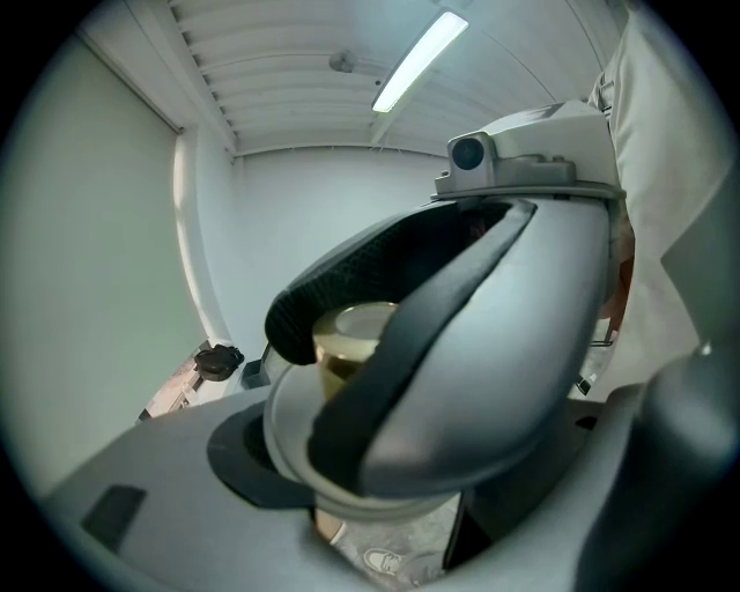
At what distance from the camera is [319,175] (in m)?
2.315

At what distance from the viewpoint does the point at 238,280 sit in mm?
1895

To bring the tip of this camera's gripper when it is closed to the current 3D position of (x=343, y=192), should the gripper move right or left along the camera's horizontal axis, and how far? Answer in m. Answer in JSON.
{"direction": "left", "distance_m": 0.464}

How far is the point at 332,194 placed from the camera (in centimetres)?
243.9

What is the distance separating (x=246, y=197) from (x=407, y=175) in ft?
8.769

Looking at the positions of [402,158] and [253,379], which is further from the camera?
[402,158]

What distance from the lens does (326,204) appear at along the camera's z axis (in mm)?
2435

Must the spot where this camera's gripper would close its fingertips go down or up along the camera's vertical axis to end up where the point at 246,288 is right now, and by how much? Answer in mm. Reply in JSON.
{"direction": "up", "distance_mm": 128}

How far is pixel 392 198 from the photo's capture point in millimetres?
2765

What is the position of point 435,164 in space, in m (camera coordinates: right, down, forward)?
(1.241, -2.587, 2.922)

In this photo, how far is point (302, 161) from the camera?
218.0 centimetres

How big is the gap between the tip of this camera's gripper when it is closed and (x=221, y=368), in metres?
1.613

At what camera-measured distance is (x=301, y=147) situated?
211.8 cm

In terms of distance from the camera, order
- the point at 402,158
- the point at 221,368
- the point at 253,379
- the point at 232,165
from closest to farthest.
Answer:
the point at 221,368
the point at 253,379
the point at 232,165
the point at 402,158

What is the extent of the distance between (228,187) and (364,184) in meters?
2.031

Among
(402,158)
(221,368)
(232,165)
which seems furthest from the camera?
(402,158)

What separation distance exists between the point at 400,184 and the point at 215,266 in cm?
297.8

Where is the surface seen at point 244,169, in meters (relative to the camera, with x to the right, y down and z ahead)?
(-1.896, -1.840, 1.904)

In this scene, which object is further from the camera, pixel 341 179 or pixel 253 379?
pixel 341 179

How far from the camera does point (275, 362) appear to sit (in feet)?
6.712

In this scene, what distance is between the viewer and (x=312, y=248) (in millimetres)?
2480

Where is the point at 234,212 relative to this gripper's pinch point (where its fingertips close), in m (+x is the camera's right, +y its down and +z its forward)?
(-1.960, -1.203, 1.832)

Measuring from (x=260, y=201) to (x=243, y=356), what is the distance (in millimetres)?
2110

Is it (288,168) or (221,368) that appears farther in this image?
(288,168)

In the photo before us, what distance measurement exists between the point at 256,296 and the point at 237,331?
87.2 centimetres

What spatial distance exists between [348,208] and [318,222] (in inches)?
20.45

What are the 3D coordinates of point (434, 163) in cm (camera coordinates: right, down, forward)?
(121.6, -260.6, 291.3)
